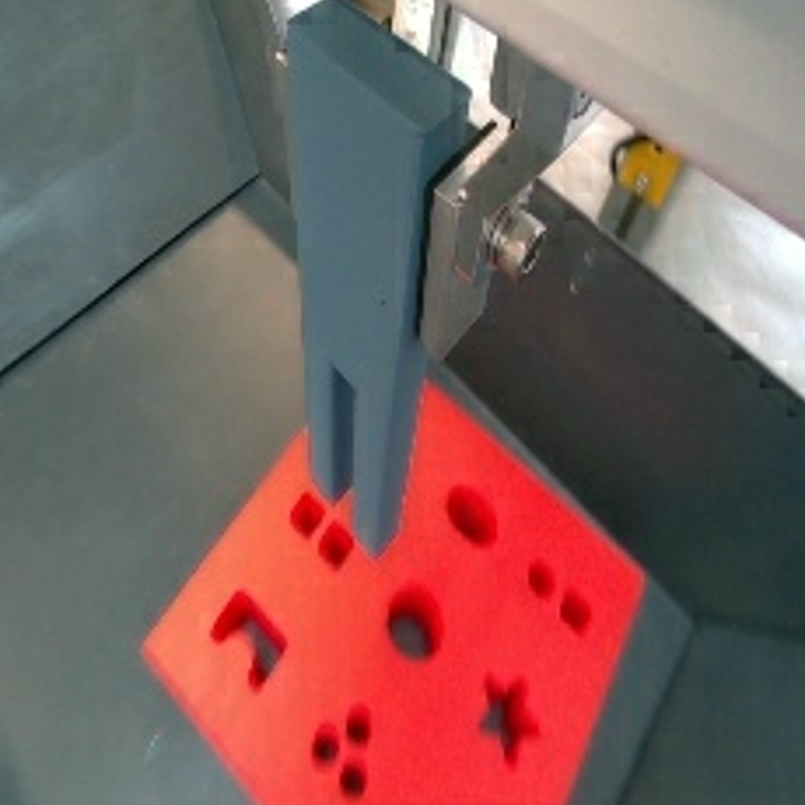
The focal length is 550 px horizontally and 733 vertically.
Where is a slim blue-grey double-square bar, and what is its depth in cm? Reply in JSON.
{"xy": [372, 124], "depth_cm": 11.2}
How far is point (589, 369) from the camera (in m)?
0.395
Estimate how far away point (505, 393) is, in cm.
45.2
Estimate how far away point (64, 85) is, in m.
0.472
